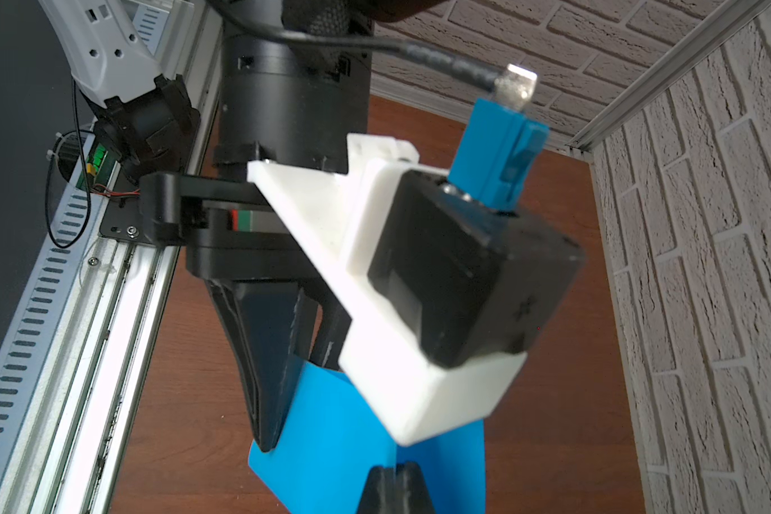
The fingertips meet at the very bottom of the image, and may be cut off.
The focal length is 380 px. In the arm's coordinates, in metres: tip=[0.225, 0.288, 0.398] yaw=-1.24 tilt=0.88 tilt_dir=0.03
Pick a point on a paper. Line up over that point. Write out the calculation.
Paper: pixel (329, 466)
Spot straight below the gripper: (363, 473)
Gap right in the image ≈ -0.008 m
Gap up in the image ≈ 0.001 m
Image right, in the arm's axes = (cos(yaw), sin(yaw)) = (cos(-1.24), sin(-1.24)) = (0.325, -0.946)
Image up, in the arm's axes = (-sin(yaw), cos(yaw)) = (0.946, 0.325)
Move = gap right × image right + gap up × image up = -0.008 × (0.325, -0.946) + 0.001 × (0.946, 0.325) = (-0.002, 0.008) m
New position = tip + move = (0.225, 0.288) + (-0.002, 0.008) = (0.223, 0.296) m
Distance to move = √((-0.002)² + 0.008²) = 0.008 m
Lined up before moving (within 0.02 m)? 0.008 < 0.02, so yes
